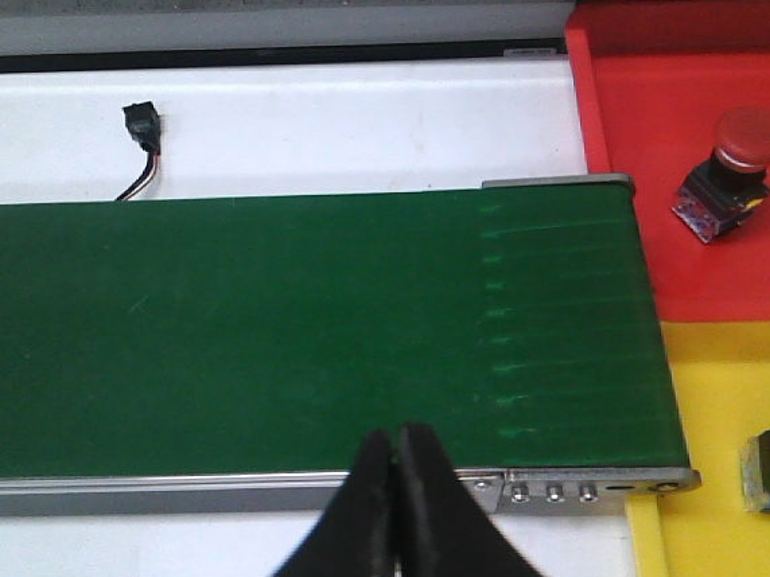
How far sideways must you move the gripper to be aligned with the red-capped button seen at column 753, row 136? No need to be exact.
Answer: 0.18 meters right, more or less.
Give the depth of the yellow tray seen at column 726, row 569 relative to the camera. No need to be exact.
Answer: The depth is 0.32 meters.
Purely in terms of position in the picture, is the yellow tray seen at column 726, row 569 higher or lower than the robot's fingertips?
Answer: The yellow tray seen at column 726, row 569 is lower in the picture.
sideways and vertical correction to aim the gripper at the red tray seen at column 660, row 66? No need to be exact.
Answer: Move 0.18 meters right and 0.06 meters up.
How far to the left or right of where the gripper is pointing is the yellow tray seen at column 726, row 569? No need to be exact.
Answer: Approximately 0.15 meters right.
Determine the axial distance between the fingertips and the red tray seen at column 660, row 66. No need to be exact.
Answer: Around 0.41 meters to go.
